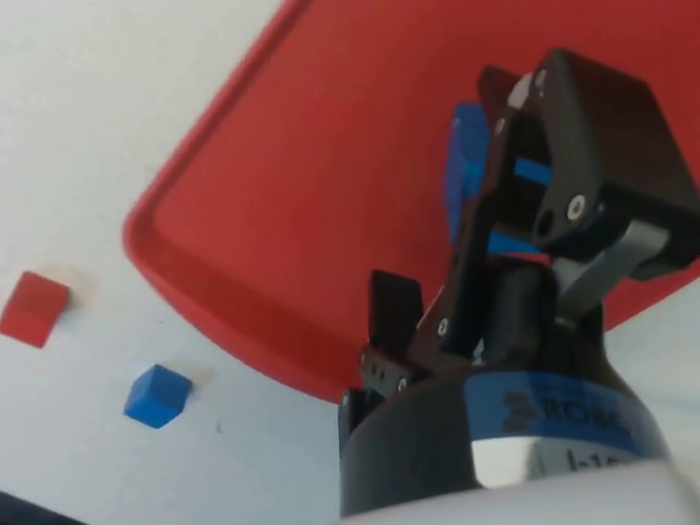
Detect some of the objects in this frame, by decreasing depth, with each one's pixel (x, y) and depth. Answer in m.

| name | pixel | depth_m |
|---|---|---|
| blue plastic object | [156, 397] | 0.445 |
| red cube | [32, 311] | 0.388 |
| red tray | [318, 165] | 0.337 |
| blue plastic object | [470, 136] | 0.289 |

